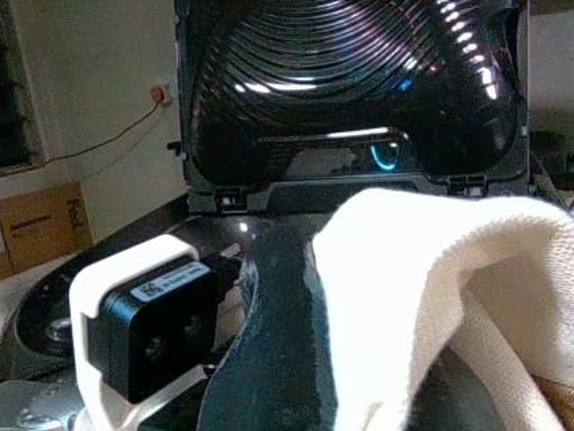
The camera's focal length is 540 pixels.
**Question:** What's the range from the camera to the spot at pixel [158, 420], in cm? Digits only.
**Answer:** 16.9

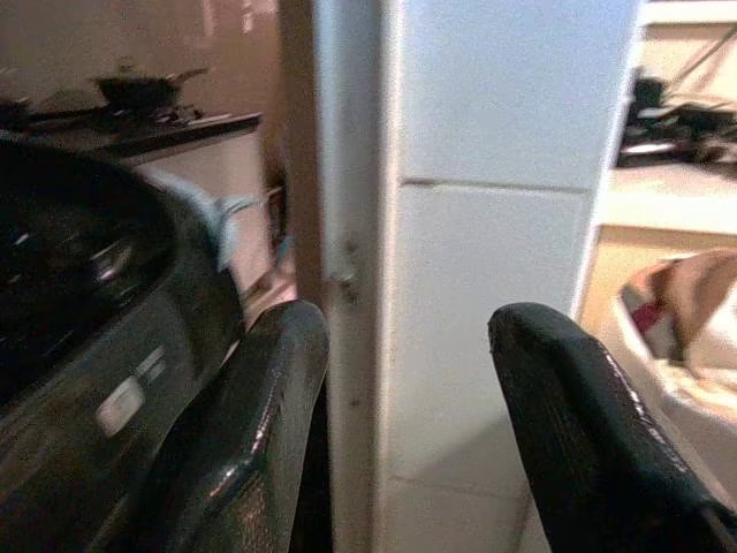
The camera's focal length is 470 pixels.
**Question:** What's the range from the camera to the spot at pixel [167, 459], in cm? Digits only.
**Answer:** 5.9

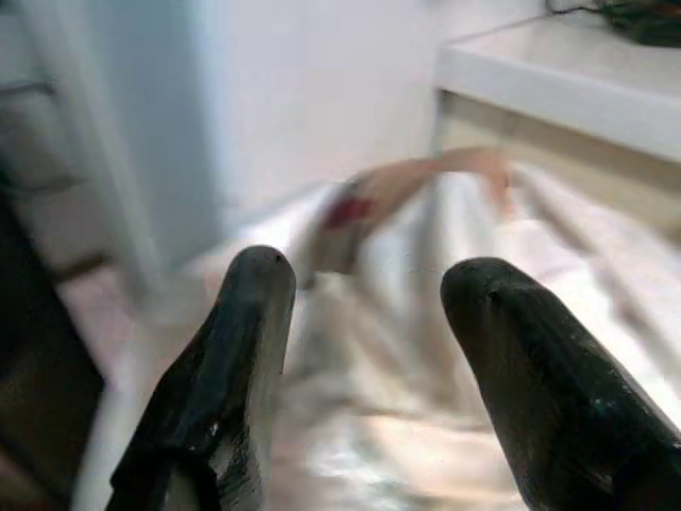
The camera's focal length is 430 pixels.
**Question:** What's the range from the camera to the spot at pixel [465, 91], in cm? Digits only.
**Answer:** 34.4

